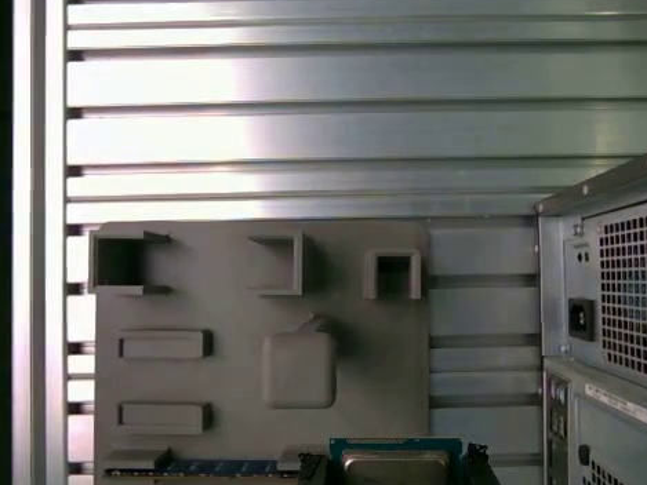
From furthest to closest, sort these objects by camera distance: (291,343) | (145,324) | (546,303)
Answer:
(145,324) → (546,303) → (291,343)

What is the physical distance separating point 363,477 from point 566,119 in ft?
0.987

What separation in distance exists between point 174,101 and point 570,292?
28.9 centimetres

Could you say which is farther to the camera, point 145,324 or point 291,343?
point 145,324

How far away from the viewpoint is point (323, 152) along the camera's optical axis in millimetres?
372

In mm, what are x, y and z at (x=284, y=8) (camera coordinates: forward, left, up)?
(382, 26, 159)

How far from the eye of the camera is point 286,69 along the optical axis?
0.378 metres

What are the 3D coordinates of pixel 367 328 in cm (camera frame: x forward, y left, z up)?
(35.5, -2.9, -5.7)

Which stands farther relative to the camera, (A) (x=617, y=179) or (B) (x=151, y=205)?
(B) (x=151, y=205)

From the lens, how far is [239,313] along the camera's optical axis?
1.188 feet

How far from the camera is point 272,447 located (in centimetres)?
35.3

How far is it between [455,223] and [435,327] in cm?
7.0

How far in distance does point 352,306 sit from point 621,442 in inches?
6.93

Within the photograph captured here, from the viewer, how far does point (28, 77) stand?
1.276ft

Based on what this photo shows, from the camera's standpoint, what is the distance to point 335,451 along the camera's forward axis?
151mm

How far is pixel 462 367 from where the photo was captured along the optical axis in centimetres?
35.5

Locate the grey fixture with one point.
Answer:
(261, 365)

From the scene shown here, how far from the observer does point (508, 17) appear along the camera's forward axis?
14.51 inches
